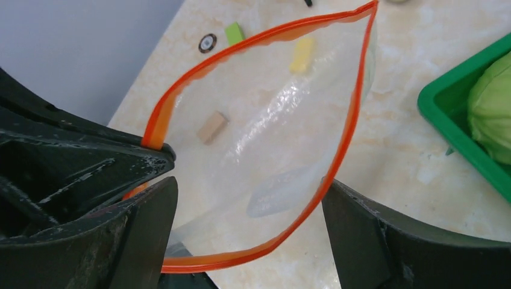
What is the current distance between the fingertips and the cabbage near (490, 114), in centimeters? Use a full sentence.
The separation between the fingertips and the cabbage near (490, 114) measures 18.4 cm.
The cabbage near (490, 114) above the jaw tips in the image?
Yes.
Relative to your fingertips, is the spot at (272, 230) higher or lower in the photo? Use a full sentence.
In the photo, the spot at (272, 230) appears lower than the fingertips.
